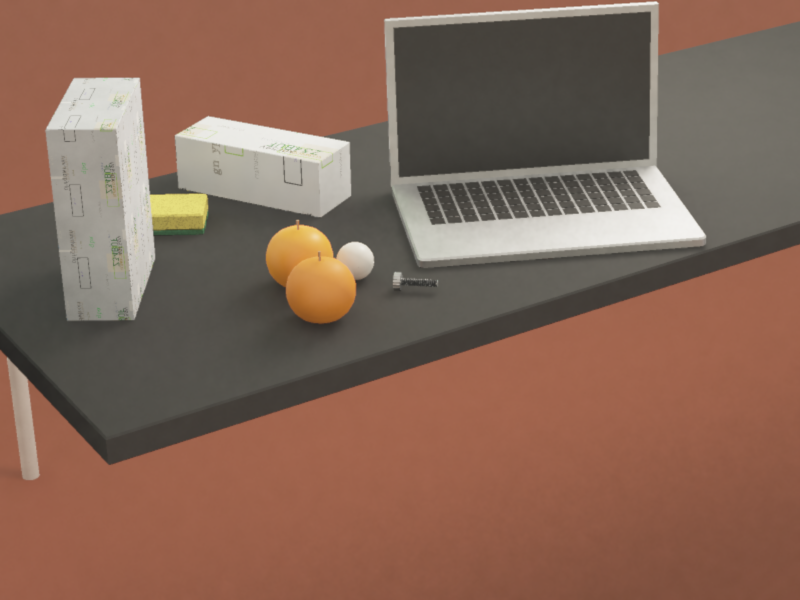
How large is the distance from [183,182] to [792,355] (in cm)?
160.2

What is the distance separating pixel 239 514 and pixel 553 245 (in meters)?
1.14

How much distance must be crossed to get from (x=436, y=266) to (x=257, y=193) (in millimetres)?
273

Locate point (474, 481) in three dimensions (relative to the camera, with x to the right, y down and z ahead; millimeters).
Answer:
(124, 302, 3016)

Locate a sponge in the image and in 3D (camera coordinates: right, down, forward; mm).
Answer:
[179,214], at (-247, -96, 2030)

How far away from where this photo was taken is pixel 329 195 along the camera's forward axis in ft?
6.84

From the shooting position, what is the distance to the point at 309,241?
187.7cm

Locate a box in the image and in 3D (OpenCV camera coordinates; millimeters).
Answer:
(263, 166), at (-157, -153, 2086)

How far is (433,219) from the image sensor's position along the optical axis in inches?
80.07

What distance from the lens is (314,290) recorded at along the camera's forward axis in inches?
70.83

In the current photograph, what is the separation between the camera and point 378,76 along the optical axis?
190.20 inches

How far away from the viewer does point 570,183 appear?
6.953ft

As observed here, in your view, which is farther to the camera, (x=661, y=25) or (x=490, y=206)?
(x=661, y=25)

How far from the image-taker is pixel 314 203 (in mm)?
2072

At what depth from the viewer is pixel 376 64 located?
491.8 cm

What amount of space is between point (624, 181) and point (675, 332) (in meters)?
1.40

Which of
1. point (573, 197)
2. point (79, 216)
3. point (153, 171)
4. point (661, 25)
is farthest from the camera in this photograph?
point (661, 25)

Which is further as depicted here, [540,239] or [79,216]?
[540,239]

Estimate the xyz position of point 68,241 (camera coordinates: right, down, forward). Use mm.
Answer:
(-331, -58, 1815)
